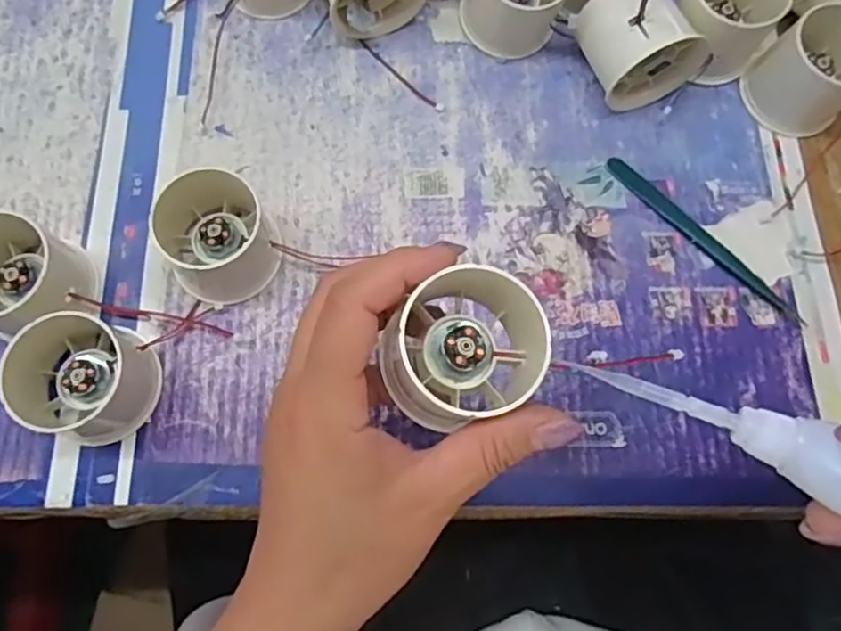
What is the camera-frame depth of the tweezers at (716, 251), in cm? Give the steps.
Edge pixels: (607, 159), (800, 323)
Physical size across the view ≈ 13.7 cm
Size in the image = √((800 − 607)² + (323 − 159)²) = 253 px
Focal length ≈ 650 px
Depth = focal length × physical size ÷ size in the image = 650 × 13.7 ÷ 253 = 35.2 cm
